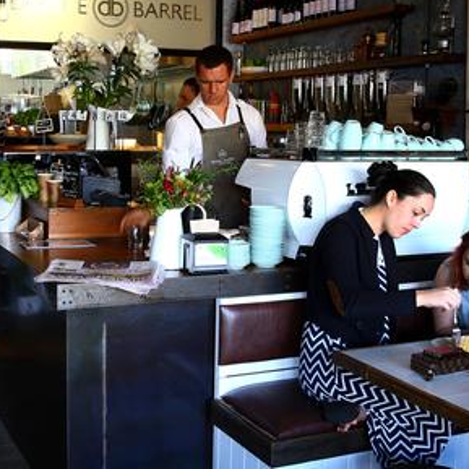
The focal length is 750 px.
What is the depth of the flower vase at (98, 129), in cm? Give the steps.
Endpoints: (100, 107), (98, 151)
Real size ≈ 28.6 cm
Size in pixels = √((100 - 98)² + (151 - 107)²) = 44 px
Depth = focal length · real size / size in pixels = 750 · 28.6 / 44 = 487.5 cm
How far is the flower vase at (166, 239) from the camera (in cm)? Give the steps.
Endpoints: (170, 208), (168, 271)
Real size ≈ 26.5 cm
Size in pixels = √((170 - 168)² + (271 - 208)²) = 63 px
Depth = focal length · real size / size in pixels = 750 · 26.5 / 63 = 315.5 cm
